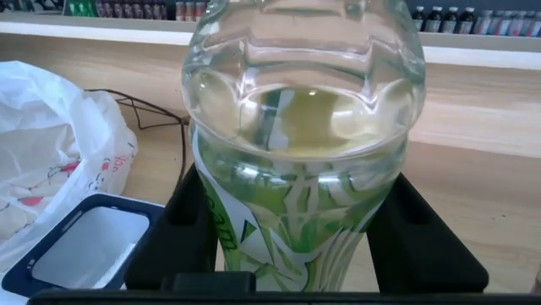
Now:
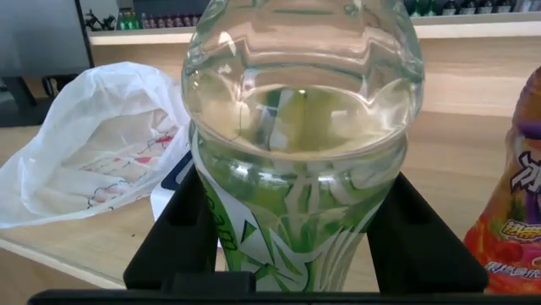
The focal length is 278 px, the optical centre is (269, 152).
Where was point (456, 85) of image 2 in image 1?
[432, 113]
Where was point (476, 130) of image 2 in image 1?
[454, 169]
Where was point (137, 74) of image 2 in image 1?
[32, 79]
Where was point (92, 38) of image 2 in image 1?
out of view
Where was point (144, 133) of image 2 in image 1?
[50, 155]
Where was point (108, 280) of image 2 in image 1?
out of view
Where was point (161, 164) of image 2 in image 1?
[48, 214]
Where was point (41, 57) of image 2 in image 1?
out of view
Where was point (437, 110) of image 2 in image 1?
[410, 138]
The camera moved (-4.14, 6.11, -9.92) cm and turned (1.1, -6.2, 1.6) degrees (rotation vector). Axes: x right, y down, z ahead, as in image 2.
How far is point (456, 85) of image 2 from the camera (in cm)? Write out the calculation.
In image 1: (432, 113)
Lens distortion: small
With the camera's turn undone = (432, 113) rotated by (-1.1, 6.2, -1.6) degrees = (474, 110)
Disparity in y = 110 - 85 = 25 px
Pixels from centre = 110 - 152 = -42 px
Depth = (focal length · move down - pixels from centre · move ahead) / disparity = (278 · 6.11 - (-42) · (-9.92)) / 25 = (1698.58 - 416.64) / 25 = 1281.94 / 25 = 51.3 cm
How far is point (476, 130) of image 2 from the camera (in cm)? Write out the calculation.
In image 1: (454, 169)
Lens distortion: small
With the camera's turn undone = (454, 169) rotated by (-1.1, 6.2, -1.6) degrees = (502, 170)
Disparity in y = 170 - 130 = 40 px
Pixels from centre = 170 - 152 = 18 px
Depth = (focal length · move down - pixels from centre · move ahead) / disparity = (278 · 6.11 - 18 · (-9.92)) / 40 = (1698.58 - (-178.56)) / 40 = 1877.14 / 40 = 46.9 cm
